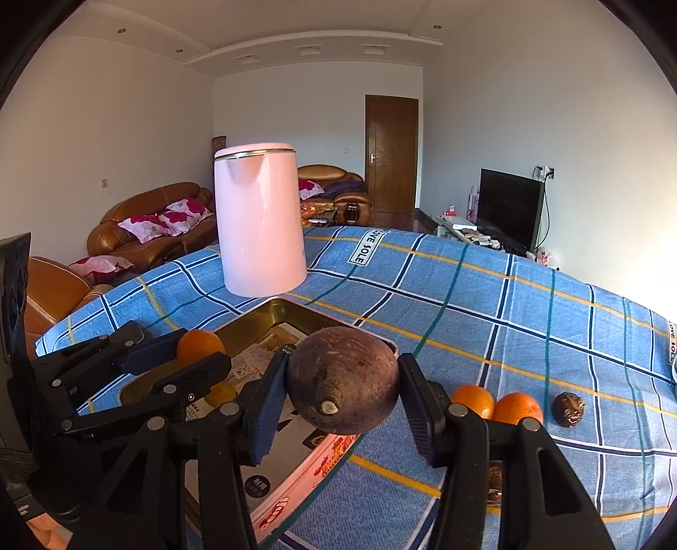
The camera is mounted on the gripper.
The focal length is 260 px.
- Checking: how far is the orange located at (x=476, y=398) from the blue plaid cloth located at (x=504, y=323)?
- 0.164m.
- Judging by the image, how wide do you think the dark purple-brown fruit located at (x=342, y=373) is?
- 0.045m.
